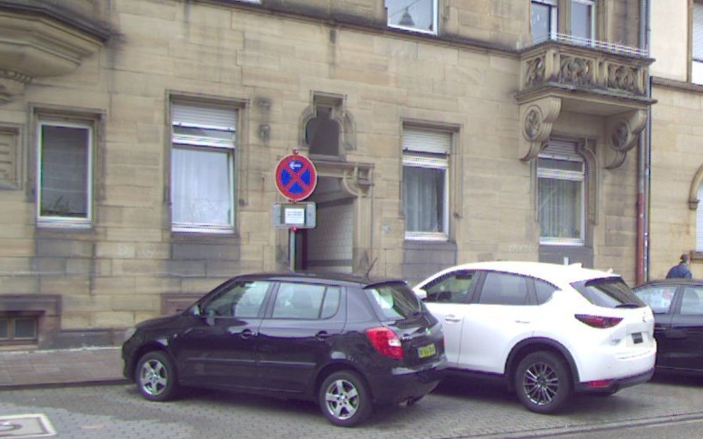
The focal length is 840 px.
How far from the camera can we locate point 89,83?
44.1ft

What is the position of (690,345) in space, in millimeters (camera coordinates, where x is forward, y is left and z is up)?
(11306, -4753, -1683)

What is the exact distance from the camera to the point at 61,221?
529 inches

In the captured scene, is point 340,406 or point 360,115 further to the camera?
point 360,115

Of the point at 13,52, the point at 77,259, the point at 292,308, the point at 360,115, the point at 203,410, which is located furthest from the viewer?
the point at 360,115

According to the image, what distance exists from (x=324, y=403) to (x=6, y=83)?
23.6 feet

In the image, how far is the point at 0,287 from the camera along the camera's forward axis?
12804 mm

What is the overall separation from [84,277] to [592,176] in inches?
404

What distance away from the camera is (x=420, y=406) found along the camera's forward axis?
30.5 feet

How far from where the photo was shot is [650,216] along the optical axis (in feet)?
59.9

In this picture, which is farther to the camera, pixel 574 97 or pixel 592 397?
pixel 574 97

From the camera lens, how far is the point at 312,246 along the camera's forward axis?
17.2 m

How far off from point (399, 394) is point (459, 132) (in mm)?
8335

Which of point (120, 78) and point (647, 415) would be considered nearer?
point (647, 415)

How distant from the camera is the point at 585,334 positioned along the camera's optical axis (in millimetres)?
9185

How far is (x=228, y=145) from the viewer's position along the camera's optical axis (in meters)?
14.8

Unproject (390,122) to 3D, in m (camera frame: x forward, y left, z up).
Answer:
(15.57, -0.75, 1.69)

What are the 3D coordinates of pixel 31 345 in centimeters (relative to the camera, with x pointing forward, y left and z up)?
(1278, 461, -177)

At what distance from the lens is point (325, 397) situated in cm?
876

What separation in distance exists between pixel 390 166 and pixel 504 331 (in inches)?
247

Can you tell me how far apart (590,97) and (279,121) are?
20.5ft

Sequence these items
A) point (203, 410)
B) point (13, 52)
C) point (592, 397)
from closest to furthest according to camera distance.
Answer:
point (203, 410)
point (592, 397)
point (13, 52)

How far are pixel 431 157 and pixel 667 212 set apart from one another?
6.14 m
